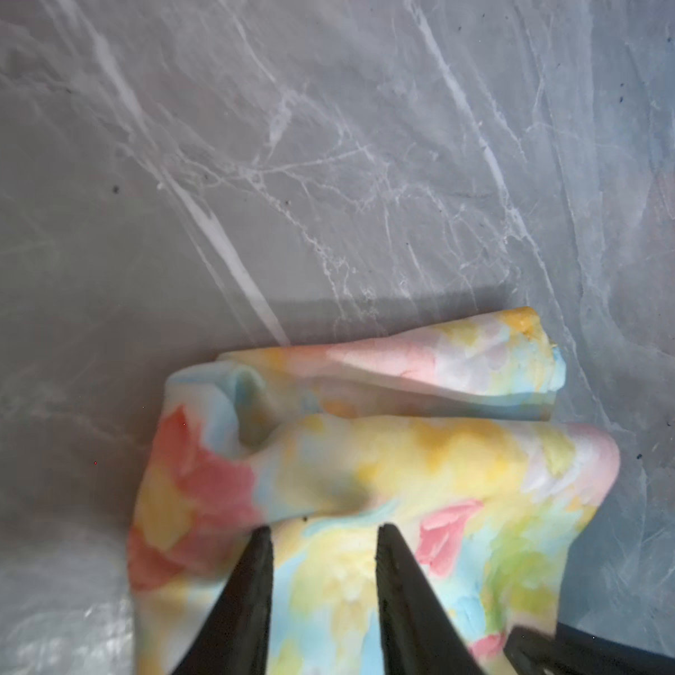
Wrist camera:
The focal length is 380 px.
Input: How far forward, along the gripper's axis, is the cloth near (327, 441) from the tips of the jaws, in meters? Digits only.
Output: 0.018
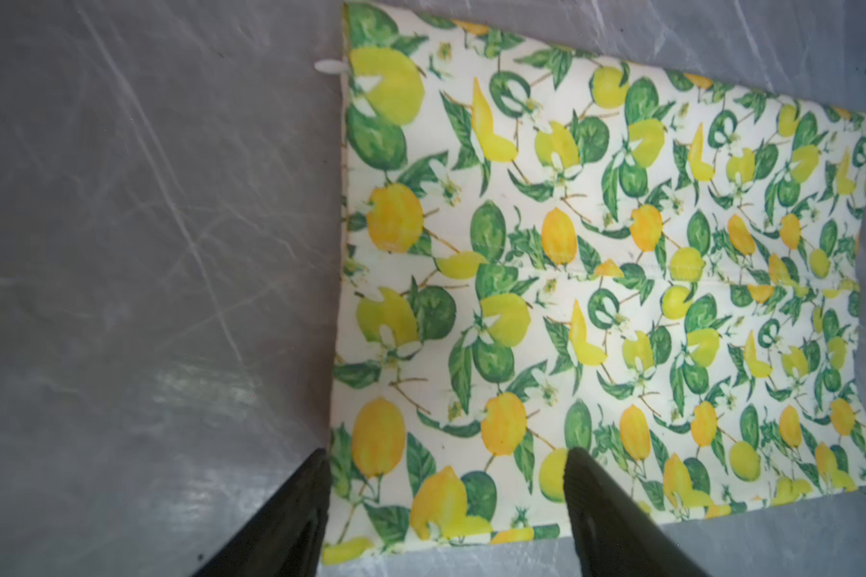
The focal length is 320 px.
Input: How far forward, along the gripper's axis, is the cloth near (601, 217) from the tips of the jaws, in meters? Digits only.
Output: 0.091
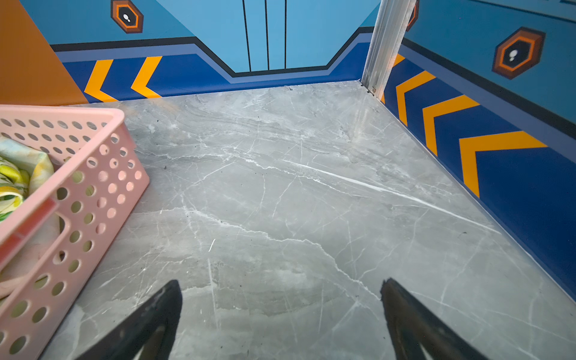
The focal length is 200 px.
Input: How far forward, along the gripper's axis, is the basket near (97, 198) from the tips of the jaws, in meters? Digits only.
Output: 0.077
